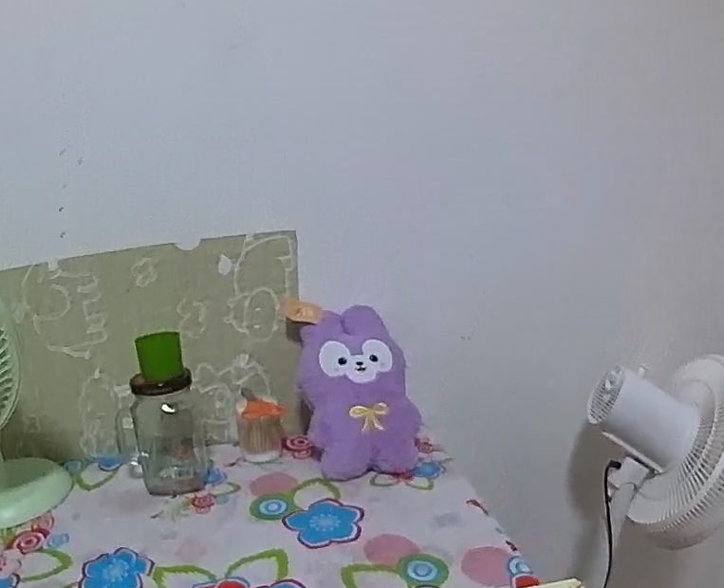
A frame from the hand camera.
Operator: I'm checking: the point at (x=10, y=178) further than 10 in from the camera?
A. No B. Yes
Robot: B
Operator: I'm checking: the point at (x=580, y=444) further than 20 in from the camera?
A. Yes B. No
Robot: A
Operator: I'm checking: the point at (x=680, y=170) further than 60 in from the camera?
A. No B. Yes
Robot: A
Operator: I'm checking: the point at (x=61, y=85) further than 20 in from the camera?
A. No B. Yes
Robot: B
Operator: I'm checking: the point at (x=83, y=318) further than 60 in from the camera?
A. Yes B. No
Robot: B
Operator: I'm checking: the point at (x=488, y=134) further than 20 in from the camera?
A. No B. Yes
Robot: B
